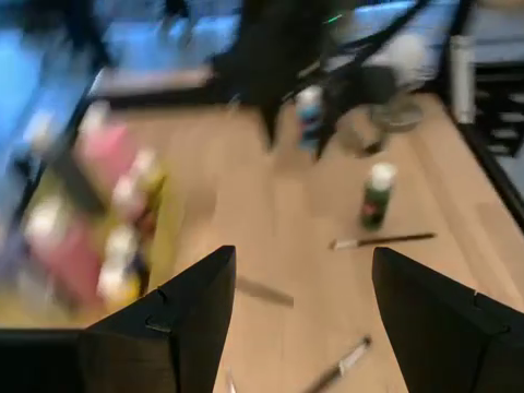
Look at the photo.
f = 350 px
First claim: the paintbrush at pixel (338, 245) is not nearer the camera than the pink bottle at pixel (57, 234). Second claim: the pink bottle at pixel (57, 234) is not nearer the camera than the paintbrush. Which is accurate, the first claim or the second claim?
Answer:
the first claim
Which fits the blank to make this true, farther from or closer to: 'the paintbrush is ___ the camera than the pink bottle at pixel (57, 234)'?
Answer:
farther from
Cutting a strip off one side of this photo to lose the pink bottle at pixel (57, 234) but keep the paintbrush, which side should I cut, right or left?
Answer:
left
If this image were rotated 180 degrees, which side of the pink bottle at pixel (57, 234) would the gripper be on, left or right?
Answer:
left
